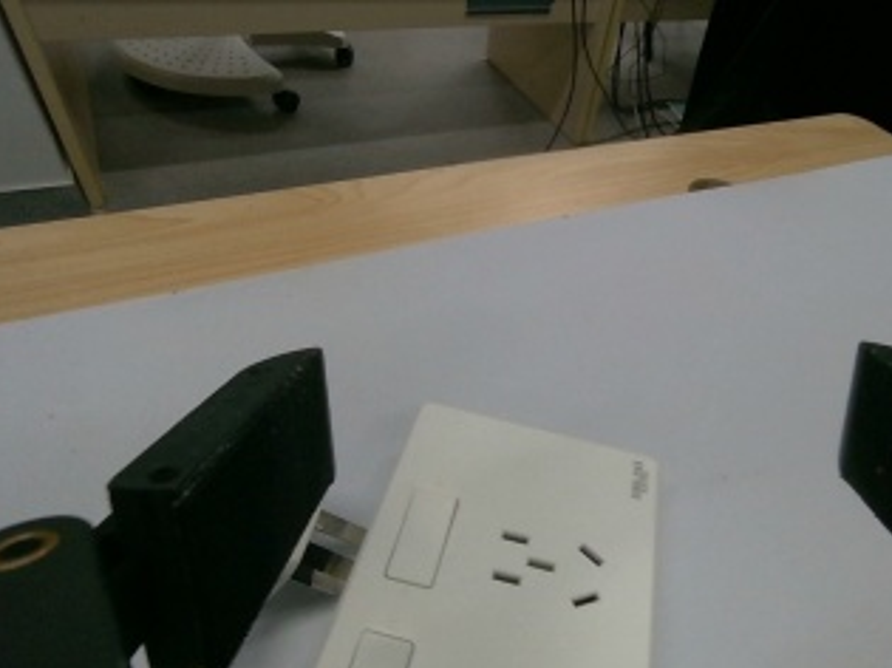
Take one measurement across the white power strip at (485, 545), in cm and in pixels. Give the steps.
Physical size: about 8.6 cm
Endpoints: (365, 541), (651, 551)
Size in pixels = sqrt((651 - 365)^2 + (551 - 541)^2) = 286 px
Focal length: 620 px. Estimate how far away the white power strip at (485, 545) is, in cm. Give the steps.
Distance from the camera = focal length * physical size / size in pixels = 620 * 8.6 / 286 = 18.6 cm
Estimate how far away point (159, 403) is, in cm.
22.7
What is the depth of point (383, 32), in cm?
207.5
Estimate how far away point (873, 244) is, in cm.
37.7
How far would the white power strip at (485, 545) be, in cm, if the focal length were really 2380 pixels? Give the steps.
Distance from the camera = focal length * physical size / size in pixels = 2380 * 8.6 / 286 = 71.6 cm
